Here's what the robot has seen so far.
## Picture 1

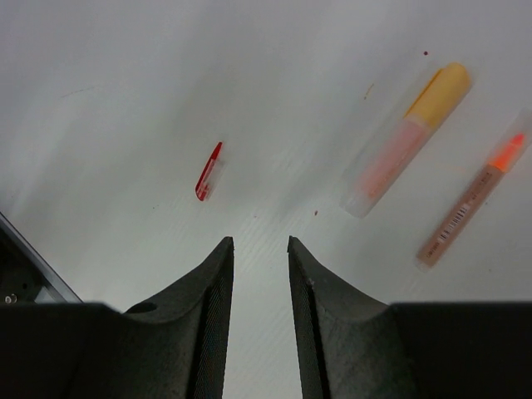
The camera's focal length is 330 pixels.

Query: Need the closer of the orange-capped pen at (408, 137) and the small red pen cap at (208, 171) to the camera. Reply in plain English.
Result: The orange-capped pen is in front.
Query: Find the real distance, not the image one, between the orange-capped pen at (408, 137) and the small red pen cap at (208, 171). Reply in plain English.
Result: That's roughly 15.6 cm.
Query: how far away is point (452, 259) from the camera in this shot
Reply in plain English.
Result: 21.8 cm.
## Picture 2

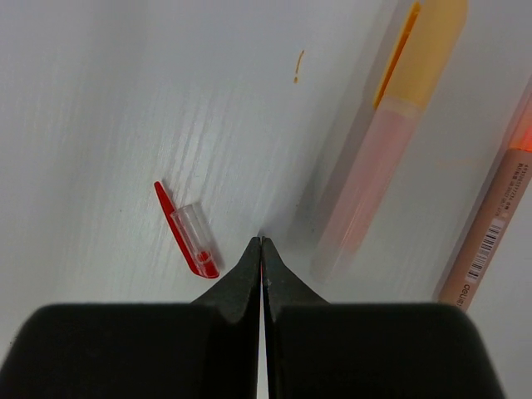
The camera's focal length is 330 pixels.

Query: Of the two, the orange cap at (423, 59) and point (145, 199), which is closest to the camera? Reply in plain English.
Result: I'd say the orange cap at (423, 59).
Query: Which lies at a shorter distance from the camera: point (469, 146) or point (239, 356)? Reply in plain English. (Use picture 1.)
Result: Pretty sure it's point (469, 146).
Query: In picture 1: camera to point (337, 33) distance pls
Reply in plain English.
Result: Maybe 24.8 cm.
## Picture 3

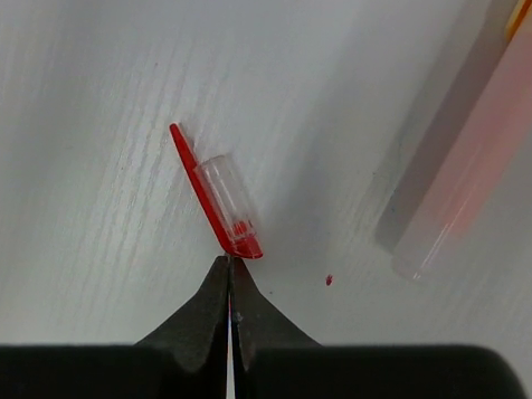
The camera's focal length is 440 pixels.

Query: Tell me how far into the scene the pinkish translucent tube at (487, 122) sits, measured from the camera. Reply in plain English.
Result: 12.6 cm, roughly.
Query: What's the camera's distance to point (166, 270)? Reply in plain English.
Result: 15.4 cm or so.
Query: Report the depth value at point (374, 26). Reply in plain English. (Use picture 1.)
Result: 24.0 cm, roughly.
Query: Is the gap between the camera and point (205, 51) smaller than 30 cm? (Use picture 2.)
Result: yes
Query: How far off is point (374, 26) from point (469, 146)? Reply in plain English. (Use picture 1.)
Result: Just about 11.1 cm.
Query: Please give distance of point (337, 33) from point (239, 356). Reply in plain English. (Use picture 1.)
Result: They're about 26.7 cm apart.
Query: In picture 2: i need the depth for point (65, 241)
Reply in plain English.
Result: 16.2 cm, roughly.
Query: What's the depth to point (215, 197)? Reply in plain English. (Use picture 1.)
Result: The depth is 27.6 cm.
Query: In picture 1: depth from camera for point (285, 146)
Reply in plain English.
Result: 25.8 cm or so.
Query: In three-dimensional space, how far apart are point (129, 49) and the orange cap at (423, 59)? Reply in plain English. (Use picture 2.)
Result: Best guess: 12.1 cm.
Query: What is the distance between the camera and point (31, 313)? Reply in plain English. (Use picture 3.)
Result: It's about 16.0 cm away.
